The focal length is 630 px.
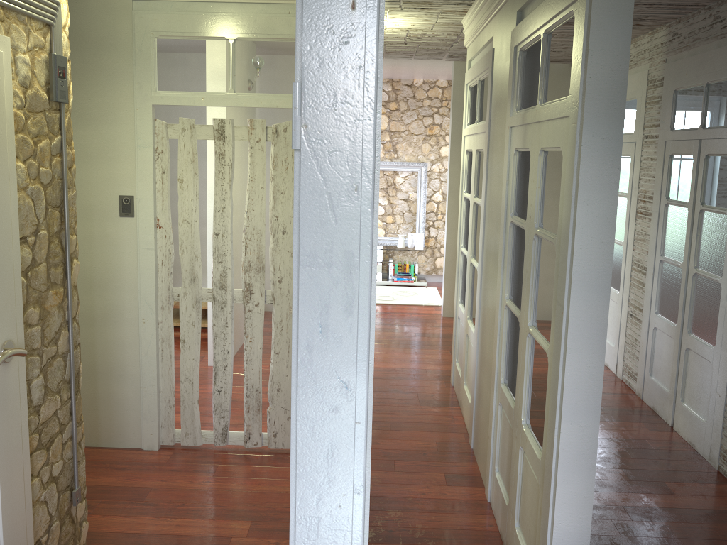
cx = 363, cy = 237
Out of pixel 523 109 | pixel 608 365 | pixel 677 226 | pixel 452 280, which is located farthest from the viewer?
pixel 452 280

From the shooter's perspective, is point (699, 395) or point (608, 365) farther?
point (608, 365)

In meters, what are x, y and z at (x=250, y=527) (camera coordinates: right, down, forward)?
(-0.58, 1.50, 3.24)

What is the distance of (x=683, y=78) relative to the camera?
458 cm

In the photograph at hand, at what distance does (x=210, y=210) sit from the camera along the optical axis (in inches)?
214

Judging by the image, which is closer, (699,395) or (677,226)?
(699,395)

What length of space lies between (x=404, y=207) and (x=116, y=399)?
6.01 m

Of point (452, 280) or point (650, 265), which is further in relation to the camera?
point (452, 280)

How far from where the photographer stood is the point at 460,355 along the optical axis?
500cm

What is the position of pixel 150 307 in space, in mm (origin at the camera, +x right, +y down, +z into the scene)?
(-1322, 437, 3907)

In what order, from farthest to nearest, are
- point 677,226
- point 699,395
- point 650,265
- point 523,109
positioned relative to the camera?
point 650,265 → point 677,226 → point 699,395 → point 523,109

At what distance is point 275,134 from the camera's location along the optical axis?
3.80m

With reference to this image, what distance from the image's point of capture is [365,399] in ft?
3.34

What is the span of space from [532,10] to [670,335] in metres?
2.91

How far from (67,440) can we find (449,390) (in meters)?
3.23

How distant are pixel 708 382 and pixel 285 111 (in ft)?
16.6

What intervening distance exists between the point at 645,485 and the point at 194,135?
3.44m

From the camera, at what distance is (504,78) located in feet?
11.4

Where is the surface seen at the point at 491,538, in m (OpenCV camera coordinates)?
(0.65, 1.54, 3.20)

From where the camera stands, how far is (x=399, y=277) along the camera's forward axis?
9.08 meters

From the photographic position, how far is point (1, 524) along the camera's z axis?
2.15 m

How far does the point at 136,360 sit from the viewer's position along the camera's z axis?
3978 millimetres

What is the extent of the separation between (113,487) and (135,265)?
1.29m
